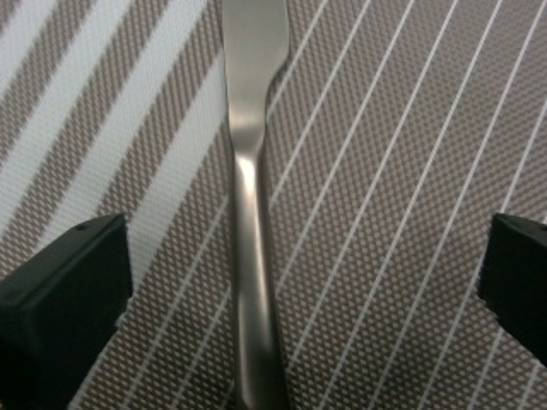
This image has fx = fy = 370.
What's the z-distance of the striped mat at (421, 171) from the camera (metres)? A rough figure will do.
0.11 m.
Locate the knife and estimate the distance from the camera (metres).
(253, 222), 0.11 m
